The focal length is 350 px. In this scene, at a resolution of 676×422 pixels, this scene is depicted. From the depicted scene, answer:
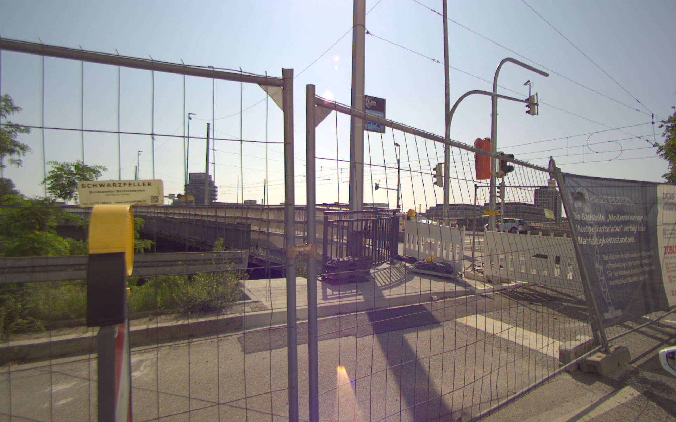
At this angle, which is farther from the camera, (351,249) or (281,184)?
(351,249)

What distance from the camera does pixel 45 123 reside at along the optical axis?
1.04m

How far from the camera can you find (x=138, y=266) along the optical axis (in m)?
4.97

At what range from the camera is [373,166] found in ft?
5.71

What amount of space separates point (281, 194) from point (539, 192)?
298 cm

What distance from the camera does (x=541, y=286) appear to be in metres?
6.95

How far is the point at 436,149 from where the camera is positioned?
2.26 metres

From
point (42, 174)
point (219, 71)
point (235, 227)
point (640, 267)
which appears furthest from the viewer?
point (235, 227)

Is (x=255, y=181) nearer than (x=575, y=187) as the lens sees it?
Yes

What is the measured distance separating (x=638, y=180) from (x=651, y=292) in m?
1.49

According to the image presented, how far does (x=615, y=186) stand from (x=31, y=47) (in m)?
5.71

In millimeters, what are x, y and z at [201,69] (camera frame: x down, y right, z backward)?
(-483, -485, -1212)

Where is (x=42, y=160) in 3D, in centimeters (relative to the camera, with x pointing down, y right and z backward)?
(-82, -481, -559)

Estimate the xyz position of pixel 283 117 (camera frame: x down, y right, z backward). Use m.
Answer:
(-0.39, -0.24, -1.47)

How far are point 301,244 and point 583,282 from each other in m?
8.77

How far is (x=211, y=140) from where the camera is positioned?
4.49 ft

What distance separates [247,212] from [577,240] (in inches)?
532

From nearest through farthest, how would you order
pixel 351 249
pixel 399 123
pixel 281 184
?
pixel 281 184
pixel 399 123
pixel 351 249

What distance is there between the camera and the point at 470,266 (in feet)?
25.3

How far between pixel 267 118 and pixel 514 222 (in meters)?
34.6

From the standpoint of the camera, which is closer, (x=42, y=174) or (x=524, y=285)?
(x=42, y=174)

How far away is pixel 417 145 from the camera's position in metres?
2.09

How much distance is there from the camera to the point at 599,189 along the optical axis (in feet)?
14.4
